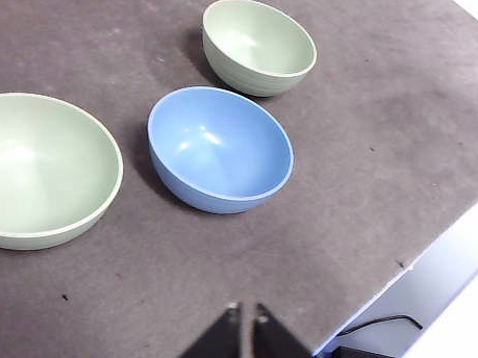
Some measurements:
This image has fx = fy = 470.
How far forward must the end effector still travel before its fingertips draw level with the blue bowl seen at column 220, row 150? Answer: 36.8 centimeters
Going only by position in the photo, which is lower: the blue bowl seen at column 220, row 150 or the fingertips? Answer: the fingertips
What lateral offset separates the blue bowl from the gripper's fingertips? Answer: 2.8 centimeters to the left
